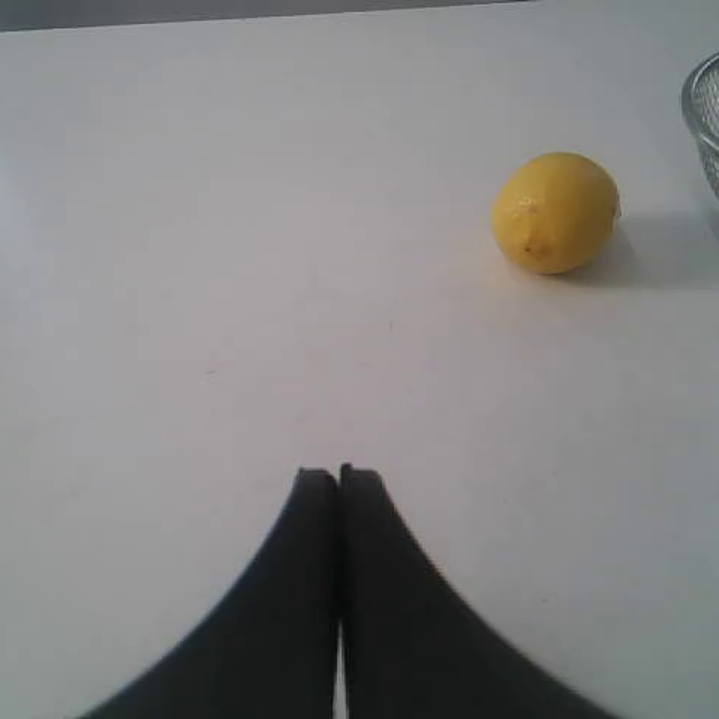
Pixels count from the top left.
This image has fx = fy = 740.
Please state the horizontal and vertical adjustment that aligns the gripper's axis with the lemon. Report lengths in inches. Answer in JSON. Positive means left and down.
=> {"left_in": -4, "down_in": 0}
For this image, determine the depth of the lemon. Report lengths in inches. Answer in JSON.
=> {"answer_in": 13}
